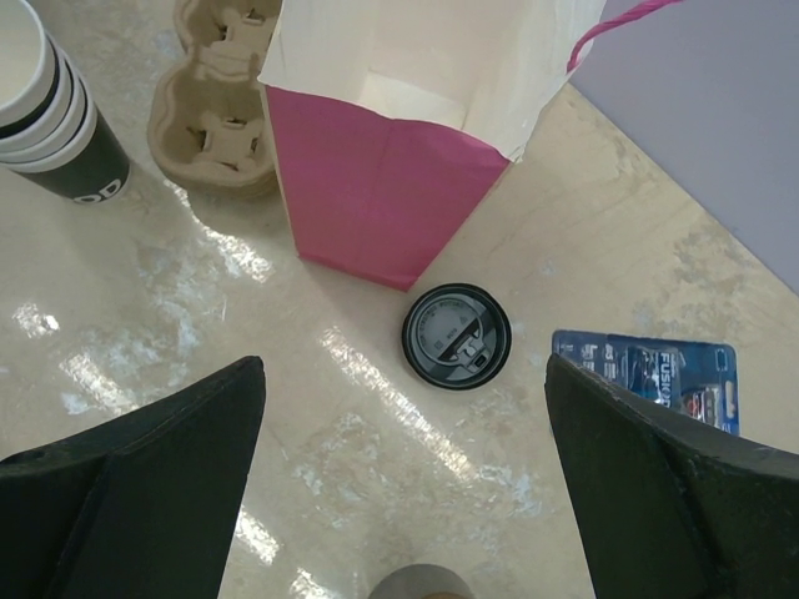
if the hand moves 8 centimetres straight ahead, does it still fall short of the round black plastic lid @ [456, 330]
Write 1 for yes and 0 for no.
1
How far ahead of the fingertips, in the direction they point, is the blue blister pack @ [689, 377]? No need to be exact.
17 centimetres
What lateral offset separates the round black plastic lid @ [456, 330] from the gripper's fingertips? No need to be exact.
right by 4 centimetres
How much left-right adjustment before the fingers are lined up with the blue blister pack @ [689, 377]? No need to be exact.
right by 28 centimetres
